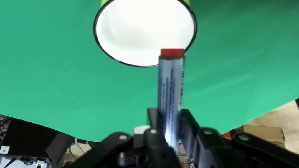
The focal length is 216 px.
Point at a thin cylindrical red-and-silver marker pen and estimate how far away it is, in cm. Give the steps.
Pixel: (171, 85)
Endpoints: (157, 101), (181, 102)
Size in the image = √((181 − 157)² + (102 − 101)²) = 24 px
True size ≈ 1.7 cm
Depth = focal length × true size / size in the image = 216 × 1.7 / 24 = 15.3 cm
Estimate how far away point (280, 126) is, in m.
2.48
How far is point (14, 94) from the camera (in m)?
0.49
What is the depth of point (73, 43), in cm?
33.6
